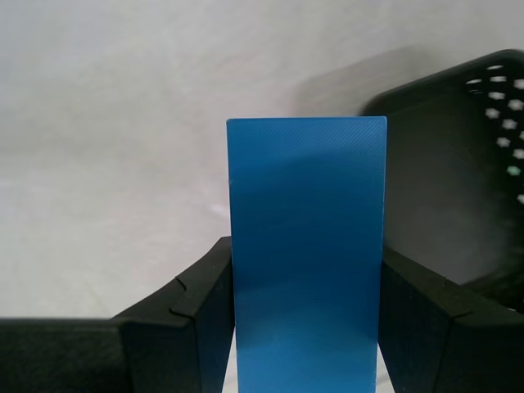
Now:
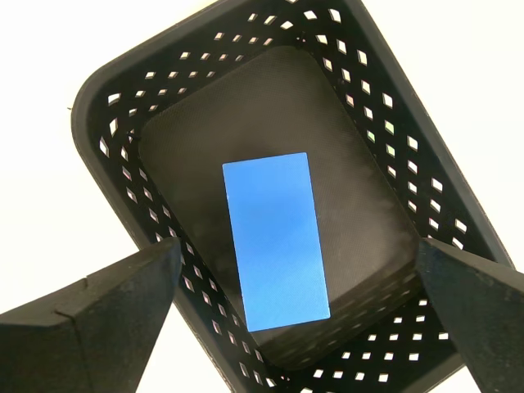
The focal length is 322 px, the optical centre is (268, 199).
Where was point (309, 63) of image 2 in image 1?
[469, 110]
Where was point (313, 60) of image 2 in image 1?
[475, 108]
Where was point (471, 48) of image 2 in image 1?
out of view
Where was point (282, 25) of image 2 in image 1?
[469, 81]
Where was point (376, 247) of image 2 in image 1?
[496, 253]
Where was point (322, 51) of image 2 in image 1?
[489, 103]
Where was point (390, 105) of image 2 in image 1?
out of view
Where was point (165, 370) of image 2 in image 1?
hidden
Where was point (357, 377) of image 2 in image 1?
hidden
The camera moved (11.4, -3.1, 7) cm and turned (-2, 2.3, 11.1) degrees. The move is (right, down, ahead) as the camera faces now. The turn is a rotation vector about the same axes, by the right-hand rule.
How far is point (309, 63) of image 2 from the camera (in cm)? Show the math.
In image 1: (469, 110)
Lens distortion: small
Corrected for the turn = (469, 110) rotated by (2, -2.3, -11.1) degrees = (432, 64)
Shift in x = 432 - 309 = 123 px
Pixels from centre = 432 - 268 = 164 px
Depth = (focal length * move right - pixels from centre * move ahead) / shift = (322 * 11.4 - 164 * 7) / 123 = (3670.8 - 1148) / 123 = 2522.8 / 123 = 20.5 cm
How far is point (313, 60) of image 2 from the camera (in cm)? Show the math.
In image 1: (475, 108)
Lens distortion: small
Corrected for the turn = (475, 108) rotated by (2, -2.3, -11.1) degrees = (438, 61)
Shift in x = 438 - 313 = 125 px
Pixels from centre = 438 - 268 = 170 px
Depth = (focal length * move right - pixels from centre * move ahead) / shift = (322 * 11.4 - 170 * 7) / 125 = (3670.8 - 1190) / 125 = 2480.8 / 125 = 19.8 cm
